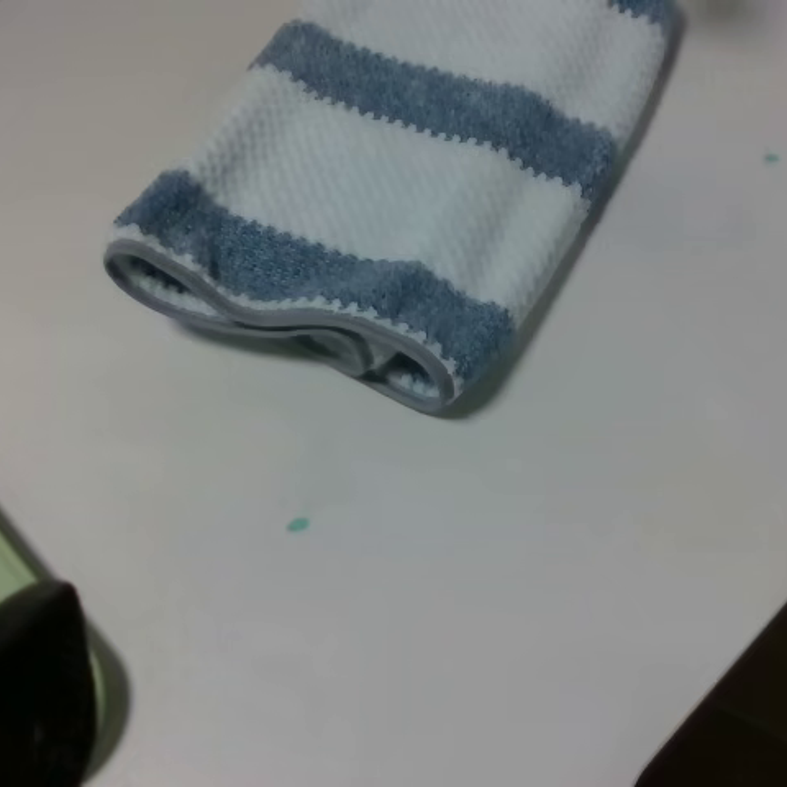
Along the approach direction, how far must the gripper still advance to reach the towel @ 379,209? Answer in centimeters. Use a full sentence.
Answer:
The forward offset of the towel @ 379,209 from the gripper's fingertips along the tool axis is 37.2 cm.
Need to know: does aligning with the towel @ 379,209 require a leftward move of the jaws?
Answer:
yes
